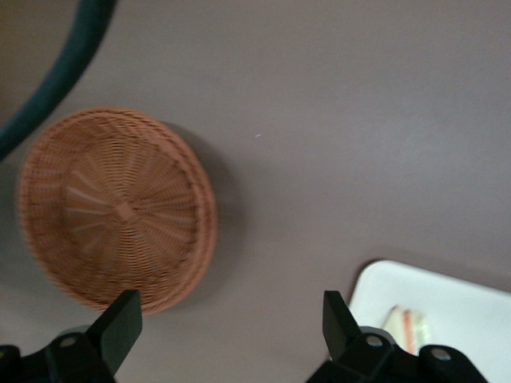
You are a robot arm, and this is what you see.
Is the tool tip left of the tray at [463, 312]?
yes

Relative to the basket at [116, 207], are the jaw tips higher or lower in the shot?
lower

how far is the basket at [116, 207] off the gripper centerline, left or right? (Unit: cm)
20 cm to the left

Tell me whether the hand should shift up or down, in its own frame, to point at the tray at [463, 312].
down

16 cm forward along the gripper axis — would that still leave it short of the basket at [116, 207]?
yes

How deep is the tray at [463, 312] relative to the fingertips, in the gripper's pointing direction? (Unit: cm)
24 cm

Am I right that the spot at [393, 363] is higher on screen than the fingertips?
no

